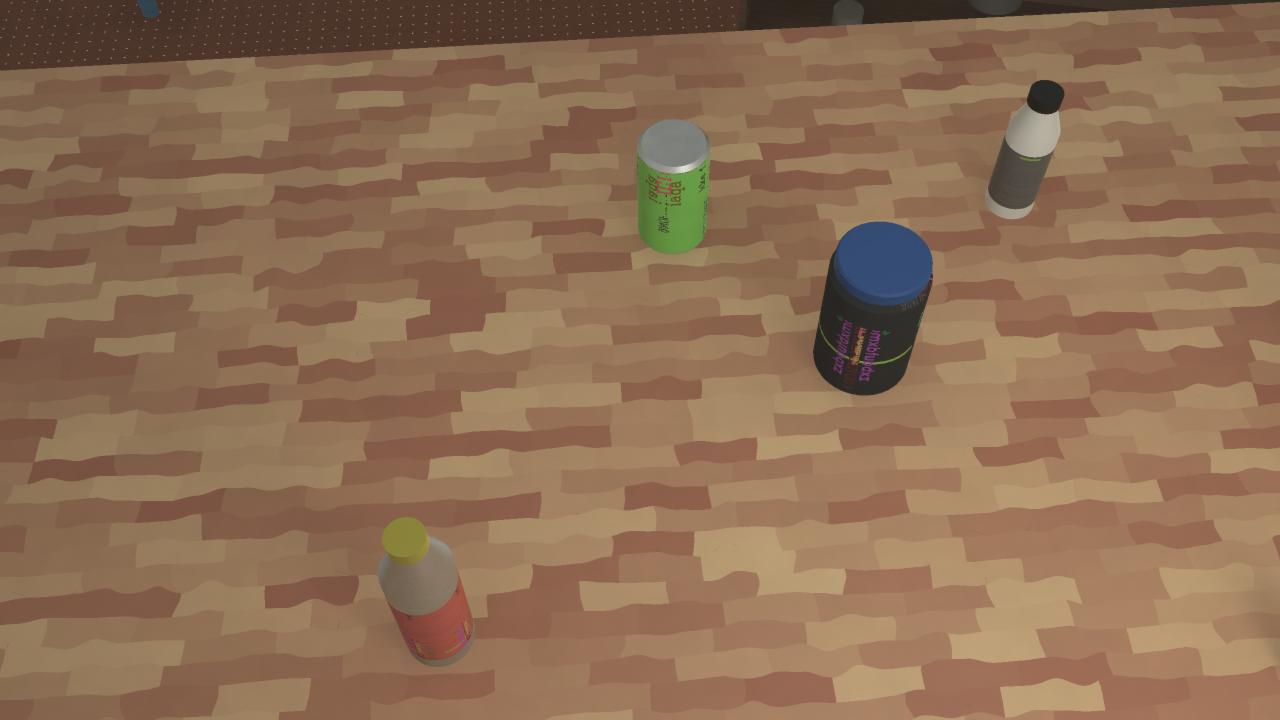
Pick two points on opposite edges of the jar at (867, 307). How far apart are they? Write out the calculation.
Real size: about 8.1 cm
Opposite edges: (823, 298), (921, 318)
Size in pixels = sqrt((921 - 823)^2 + (318 - 298)^2) = 100 px
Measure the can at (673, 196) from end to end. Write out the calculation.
Real size: about 13.0 cm
Opposite edges: (673, 119), (673, 253)
Size in pixels = 253 - 119 = 134 px
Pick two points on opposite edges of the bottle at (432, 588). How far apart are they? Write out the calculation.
Real size: about 5.3 cm
Opposite edges: (388, 603), (460, 579)
Size in pixels = sqrt((460 - 388)^2 + (603 - 579)^2) = 76 px
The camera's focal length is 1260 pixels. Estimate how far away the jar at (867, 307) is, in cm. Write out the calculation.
Distance from the camera = focal length * real size / size in pixels = 1260 * 8.1 / 100 = 102.1 cm
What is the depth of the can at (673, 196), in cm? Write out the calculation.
Distance from the camera = focal length * real size / size in pixels = 1260 * 13.0 / 134 = 122.2 cm
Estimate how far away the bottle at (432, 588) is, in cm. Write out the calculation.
Distance from the camera = focal length * real size / size in pixels = 1260 * 5.3 / 76 = 87.9 cm
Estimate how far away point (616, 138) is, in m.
1.297
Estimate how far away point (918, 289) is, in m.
1.005
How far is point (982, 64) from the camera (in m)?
1.352
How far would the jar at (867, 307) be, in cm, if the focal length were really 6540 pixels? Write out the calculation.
Distance from the camera = focal length * real size / size in pixels = 6540 * 8.1 / 100 = 529.7 cm
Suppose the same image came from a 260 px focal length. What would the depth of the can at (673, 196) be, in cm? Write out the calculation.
Distance from the camera = focal length * real size / size in pixels = 260 * 13.0 / 134 = 25.2 cm
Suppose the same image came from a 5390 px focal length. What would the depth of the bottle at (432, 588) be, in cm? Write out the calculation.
Distance from the camera = focal length * real size / size in pixels = 5390 * 5.3 / 76 = 375.9 cm
